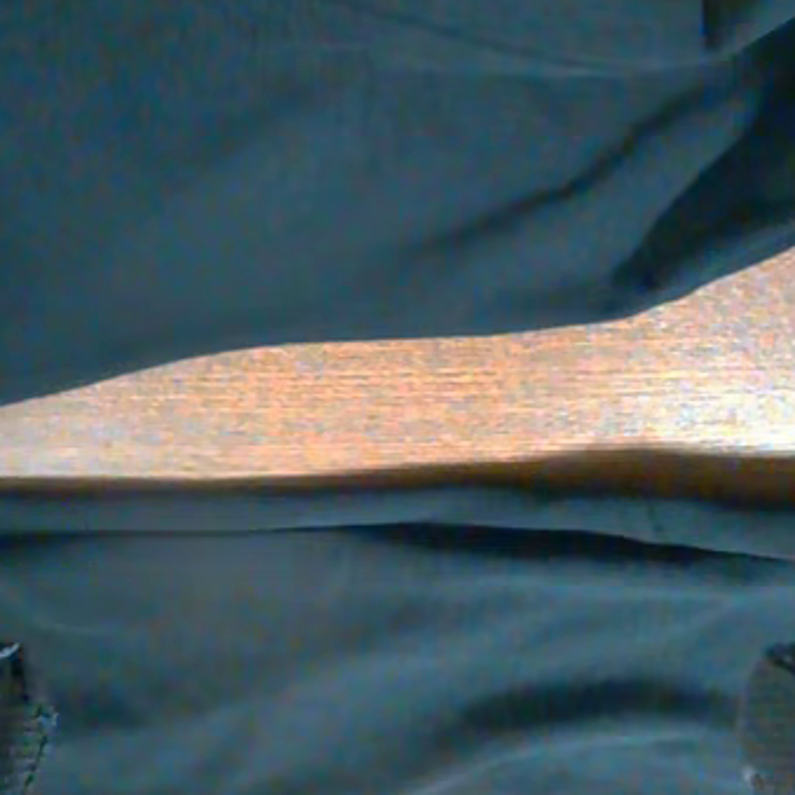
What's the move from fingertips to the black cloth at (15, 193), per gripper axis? 12.9 cm to the left, 3.0 cm up, 19.1 cm forward
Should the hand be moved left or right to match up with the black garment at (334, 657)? Left
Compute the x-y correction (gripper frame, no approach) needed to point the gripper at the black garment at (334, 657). 2.2 cm to the left, 12.5 cm down
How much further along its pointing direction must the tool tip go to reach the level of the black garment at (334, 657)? 13.9 cm
